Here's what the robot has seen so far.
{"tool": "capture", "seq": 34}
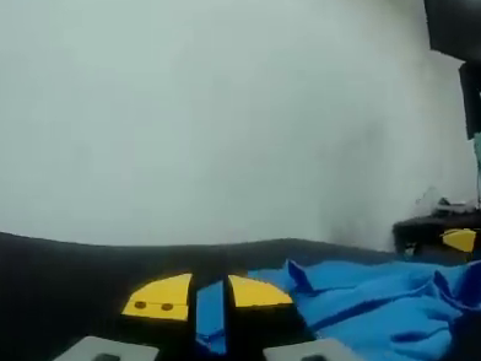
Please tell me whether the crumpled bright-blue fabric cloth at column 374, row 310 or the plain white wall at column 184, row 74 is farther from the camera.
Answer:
The plain white wall
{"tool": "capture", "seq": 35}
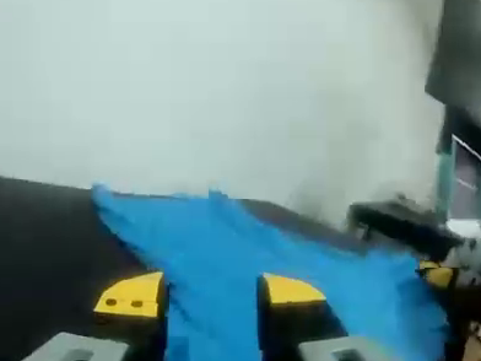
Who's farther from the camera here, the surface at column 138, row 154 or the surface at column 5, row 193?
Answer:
The surface at column 138, row 154
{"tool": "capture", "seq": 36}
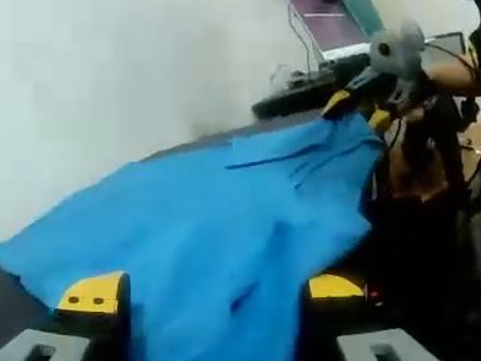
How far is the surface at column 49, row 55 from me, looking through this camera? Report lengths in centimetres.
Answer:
Roughly 54.5 cm
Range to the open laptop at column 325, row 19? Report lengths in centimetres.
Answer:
Roughly 59.9 cm
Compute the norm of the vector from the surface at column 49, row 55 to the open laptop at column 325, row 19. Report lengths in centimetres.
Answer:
Roughly 81.6 cm
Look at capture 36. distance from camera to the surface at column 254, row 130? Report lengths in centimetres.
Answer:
Roughly 59.8 cm
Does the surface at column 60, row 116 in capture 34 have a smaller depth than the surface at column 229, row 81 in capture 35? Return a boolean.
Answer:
True
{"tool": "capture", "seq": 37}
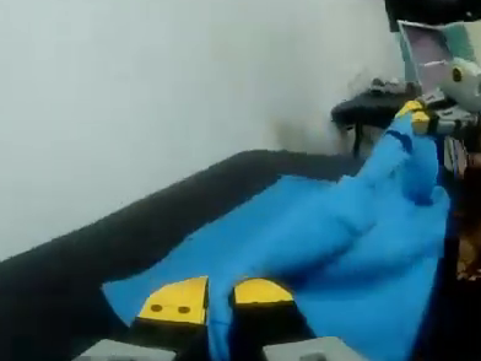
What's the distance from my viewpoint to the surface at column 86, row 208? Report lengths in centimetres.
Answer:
Roughly 57.2 cm
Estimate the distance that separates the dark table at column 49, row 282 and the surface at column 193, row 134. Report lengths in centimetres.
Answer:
Roughly 56.9 cm
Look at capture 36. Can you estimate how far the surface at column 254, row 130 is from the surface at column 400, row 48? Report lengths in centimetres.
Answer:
Roughly 38.0 cm
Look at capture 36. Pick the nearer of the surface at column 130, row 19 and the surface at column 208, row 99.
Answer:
The surface at column 130, row 19
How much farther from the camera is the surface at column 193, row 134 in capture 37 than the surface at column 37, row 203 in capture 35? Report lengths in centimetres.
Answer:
39.8 cm
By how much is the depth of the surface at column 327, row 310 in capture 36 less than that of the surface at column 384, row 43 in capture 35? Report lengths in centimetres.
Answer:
117.3 cm
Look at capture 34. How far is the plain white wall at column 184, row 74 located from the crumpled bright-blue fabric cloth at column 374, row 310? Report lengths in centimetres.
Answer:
Roughly 64.2 cm
